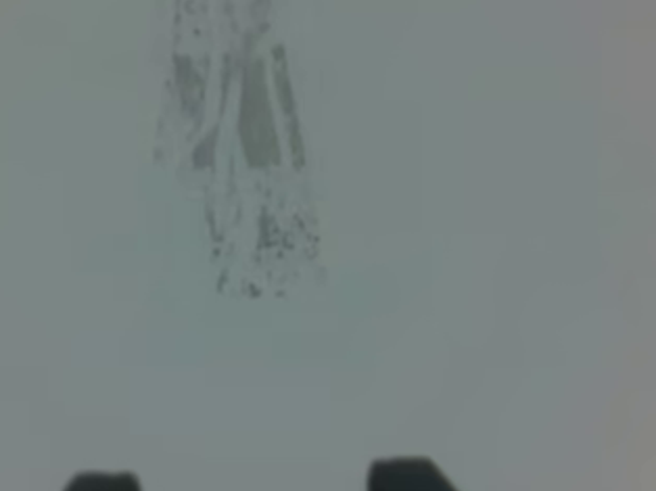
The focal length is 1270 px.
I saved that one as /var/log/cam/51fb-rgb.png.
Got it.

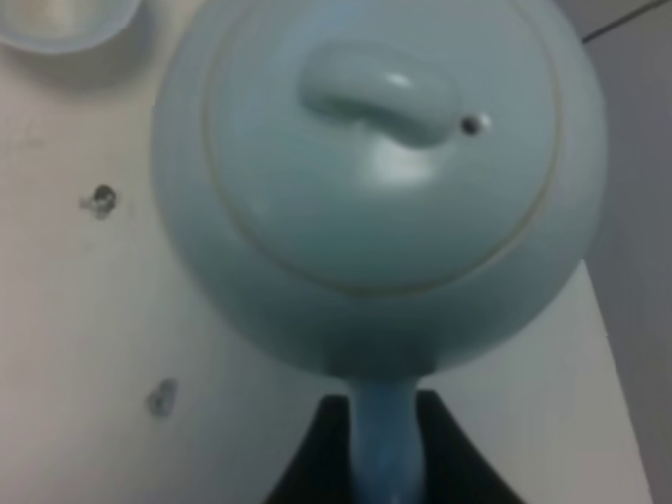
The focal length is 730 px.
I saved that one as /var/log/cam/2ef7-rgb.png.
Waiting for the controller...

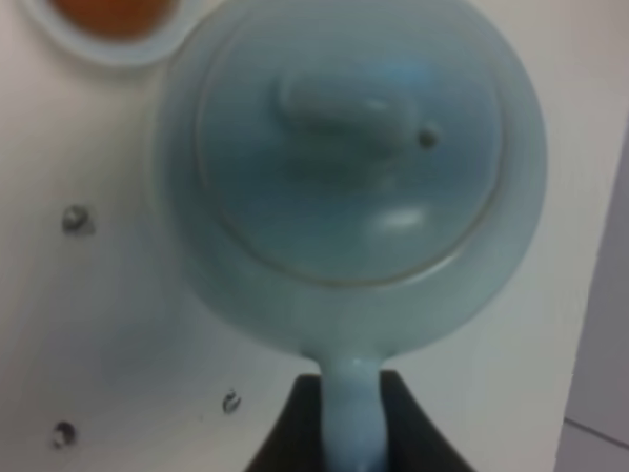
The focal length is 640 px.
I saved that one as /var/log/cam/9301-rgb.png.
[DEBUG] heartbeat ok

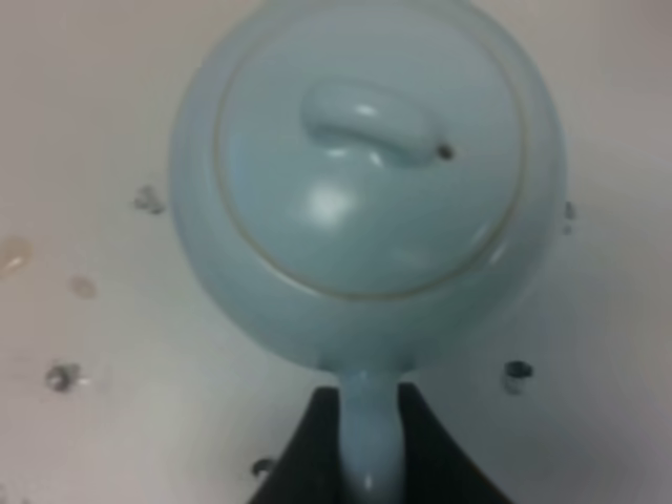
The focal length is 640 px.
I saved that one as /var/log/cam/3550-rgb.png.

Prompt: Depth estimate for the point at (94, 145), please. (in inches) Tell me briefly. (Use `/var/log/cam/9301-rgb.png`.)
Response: 9.1 in.

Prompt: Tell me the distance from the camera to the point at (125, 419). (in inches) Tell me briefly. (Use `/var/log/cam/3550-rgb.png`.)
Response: That's 9.1 in.

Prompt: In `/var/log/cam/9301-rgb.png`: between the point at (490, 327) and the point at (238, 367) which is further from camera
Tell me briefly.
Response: The farther one is the point at (490, 327).

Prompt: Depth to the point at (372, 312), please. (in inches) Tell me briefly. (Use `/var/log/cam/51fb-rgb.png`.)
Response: The camera is 17.5 in from the point at (372, 312).

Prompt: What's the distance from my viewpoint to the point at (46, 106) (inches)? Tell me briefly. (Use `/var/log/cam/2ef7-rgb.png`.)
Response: Close to 9.4 in.

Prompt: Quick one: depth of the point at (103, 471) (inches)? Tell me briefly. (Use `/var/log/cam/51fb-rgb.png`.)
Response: Roughly 16.0 in from the viewpoint.

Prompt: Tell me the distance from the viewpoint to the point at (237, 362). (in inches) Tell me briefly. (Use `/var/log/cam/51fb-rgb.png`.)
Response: It's 17.0 in away.

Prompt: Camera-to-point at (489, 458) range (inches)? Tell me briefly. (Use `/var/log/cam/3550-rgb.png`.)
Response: The point at (489, 458) sits about 10.0 in away.

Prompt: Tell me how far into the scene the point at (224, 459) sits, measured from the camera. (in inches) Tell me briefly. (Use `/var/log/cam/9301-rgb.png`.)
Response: About 12.1 in.

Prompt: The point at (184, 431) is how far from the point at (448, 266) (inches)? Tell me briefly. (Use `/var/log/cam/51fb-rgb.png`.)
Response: roughly 4.4 in

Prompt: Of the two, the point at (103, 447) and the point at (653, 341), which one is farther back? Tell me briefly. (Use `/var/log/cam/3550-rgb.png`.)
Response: The farther one is the point at (653, 341).

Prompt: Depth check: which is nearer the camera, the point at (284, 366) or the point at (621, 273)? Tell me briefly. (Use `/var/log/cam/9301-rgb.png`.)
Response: The point at (284, 366), it seems.

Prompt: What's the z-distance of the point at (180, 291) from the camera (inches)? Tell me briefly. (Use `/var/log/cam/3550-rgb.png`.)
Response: It's about 9.6 in away.

